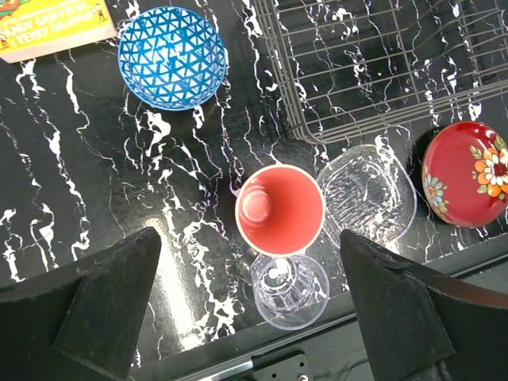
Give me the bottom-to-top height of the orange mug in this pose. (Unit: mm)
122

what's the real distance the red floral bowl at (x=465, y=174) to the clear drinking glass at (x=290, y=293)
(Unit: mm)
321

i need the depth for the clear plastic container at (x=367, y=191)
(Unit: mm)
445

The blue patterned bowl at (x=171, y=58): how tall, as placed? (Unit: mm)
54

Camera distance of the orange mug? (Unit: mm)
408

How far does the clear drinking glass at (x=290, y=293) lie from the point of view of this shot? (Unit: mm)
420

